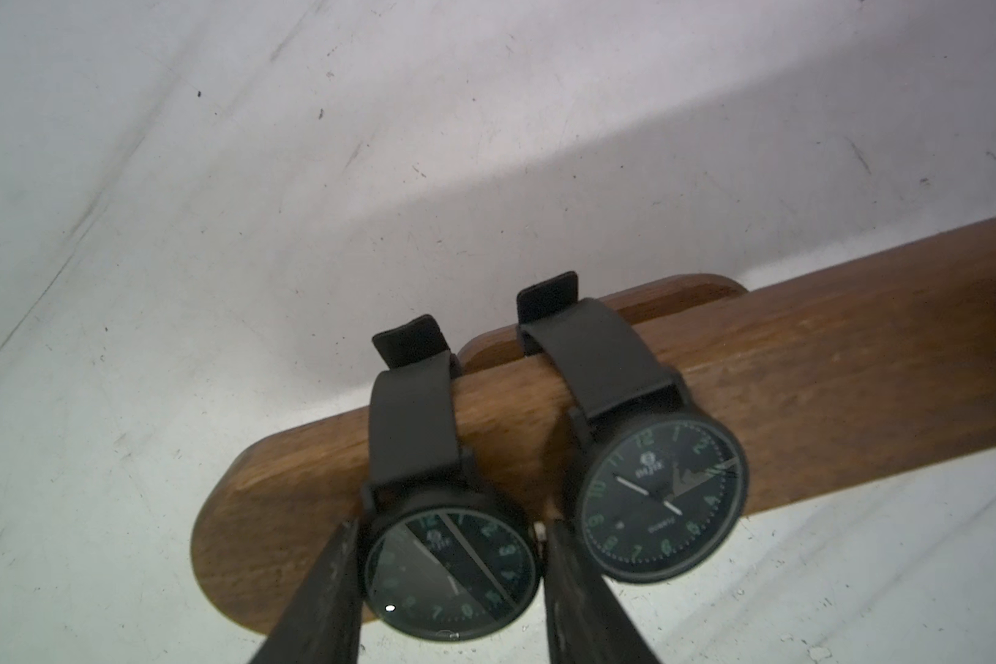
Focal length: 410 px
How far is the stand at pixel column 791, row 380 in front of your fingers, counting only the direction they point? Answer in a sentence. Looking down the gripper's axis, the fingertips are behind the stand at pixel column 791, row 380 by 1.0 centimetres.
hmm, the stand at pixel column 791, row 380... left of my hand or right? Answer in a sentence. Horizontally, the stand at pixel column 791, row 380 is offset from the gripper to the right.
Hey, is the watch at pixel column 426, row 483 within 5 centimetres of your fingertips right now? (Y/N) Y
